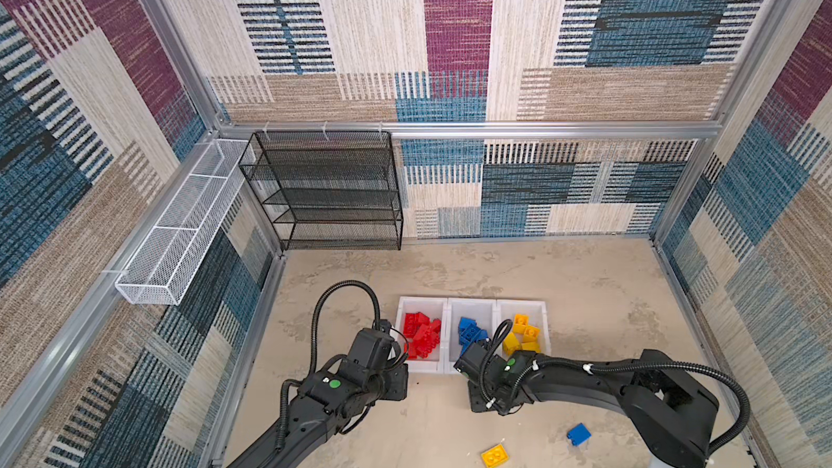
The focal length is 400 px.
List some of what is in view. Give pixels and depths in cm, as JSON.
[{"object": "blue lego brick", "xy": [579, 434], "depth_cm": 85.2}]
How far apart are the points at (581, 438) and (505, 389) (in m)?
0.325
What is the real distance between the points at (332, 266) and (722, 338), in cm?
106.1
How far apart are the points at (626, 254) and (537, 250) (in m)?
0.271
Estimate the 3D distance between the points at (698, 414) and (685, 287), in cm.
76.2
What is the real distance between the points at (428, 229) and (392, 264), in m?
0.162
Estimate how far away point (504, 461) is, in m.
0.821
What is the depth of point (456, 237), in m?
1.264
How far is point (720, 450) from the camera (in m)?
0.507
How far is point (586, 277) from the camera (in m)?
1.135
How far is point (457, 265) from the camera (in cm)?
116.7
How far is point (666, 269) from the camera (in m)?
1.211
